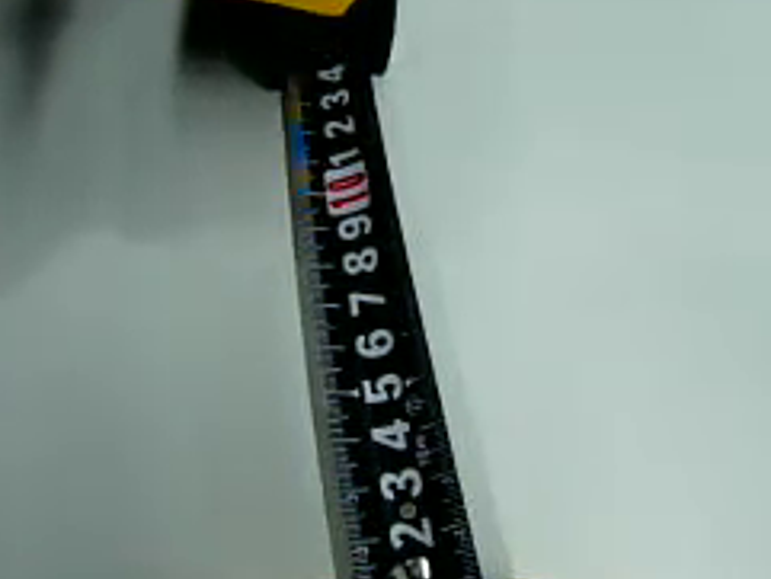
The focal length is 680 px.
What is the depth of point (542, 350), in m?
0.15
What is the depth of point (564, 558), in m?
0.13
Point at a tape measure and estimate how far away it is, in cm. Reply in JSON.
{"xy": [385, 455], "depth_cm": 11.7}
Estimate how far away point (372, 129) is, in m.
0.17
